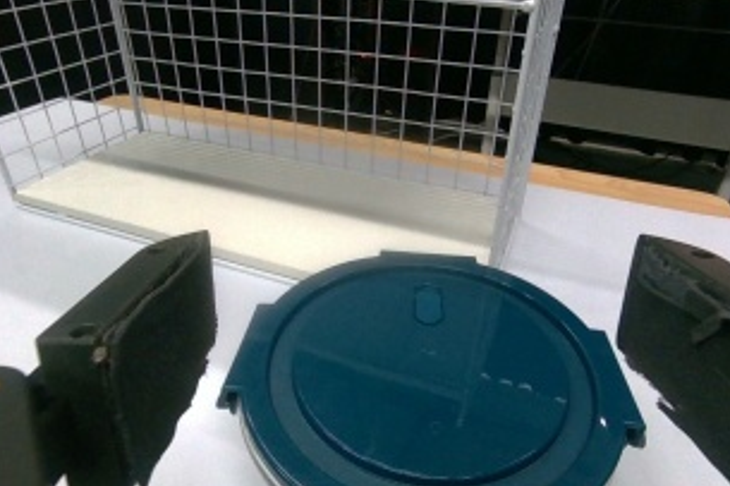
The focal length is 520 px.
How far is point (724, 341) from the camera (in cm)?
6.8
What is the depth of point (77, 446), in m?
0.07
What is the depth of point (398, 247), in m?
0.38
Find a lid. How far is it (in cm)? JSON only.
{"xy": [427, 389], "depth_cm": 19.2}
